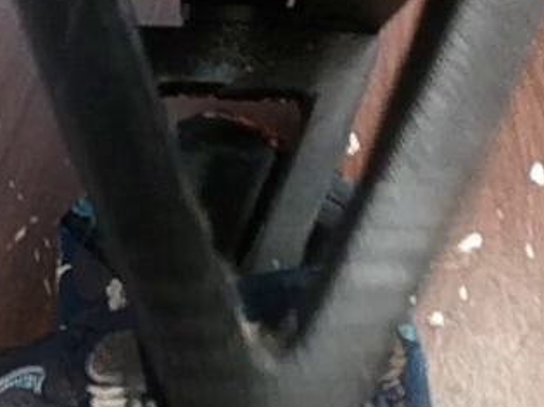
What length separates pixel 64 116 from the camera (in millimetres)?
49

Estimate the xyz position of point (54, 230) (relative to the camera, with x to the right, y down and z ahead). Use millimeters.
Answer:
(-56, 7, 142)

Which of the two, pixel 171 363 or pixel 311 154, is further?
pixel 311 154

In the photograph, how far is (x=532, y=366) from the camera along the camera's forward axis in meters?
0.124

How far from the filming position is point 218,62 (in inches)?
4.77

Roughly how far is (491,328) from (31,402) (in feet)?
0.347

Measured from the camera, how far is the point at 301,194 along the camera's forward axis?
0.123m

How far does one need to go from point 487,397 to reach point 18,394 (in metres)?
0.101

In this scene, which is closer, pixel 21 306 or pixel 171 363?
pixel 171 363

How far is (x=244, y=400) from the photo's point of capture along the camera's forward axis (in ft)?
0.186

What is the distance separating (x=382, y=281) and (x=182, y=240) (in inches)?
0.78

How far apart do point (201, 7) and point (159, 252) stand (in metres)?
0.083

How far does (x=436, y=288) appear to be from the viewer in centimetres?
13.4

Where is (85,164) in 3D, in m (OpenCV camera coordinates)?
(-0.017, -0.004, 0.050)

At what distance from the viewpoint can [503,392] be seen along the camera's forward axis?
0.121 m

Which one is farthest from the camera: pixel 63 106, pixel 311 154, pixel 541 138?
pixel 541 138

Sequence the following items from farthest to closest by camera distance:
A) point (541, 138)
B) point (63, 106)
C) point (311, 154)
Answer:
1. point (541, 138)
2. point (311, 154)
3. point (63, 106)

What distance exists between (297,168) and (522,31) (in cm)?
7.5

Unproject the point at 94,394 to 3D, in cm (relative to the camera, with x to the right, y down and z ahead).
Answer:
(-1.9, 2.1, 5.9)

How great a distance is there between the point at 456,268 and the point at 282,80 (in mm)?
62

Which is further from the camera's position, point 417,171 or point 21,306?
point 21,306

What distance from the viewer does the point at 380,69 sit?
17.4cm

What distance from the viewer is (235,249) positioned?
0.394 ft
